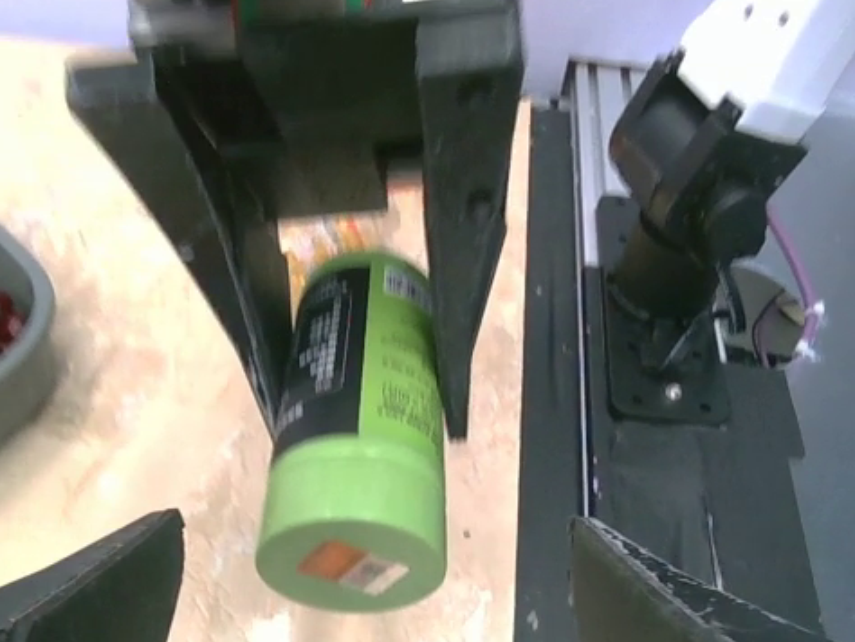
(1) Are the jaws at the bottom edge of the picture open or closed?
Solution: They look open.
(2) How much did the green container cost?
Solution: I can't tell from the photo.
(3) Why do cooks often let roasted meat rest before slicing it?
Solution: So it keeps more of its juices.
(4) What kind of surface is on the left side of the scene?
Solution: It's a pale, beige tabletop with a mottled, slightly worn look.
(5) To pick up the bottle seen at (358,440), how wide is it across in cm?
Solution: 4.7 cm
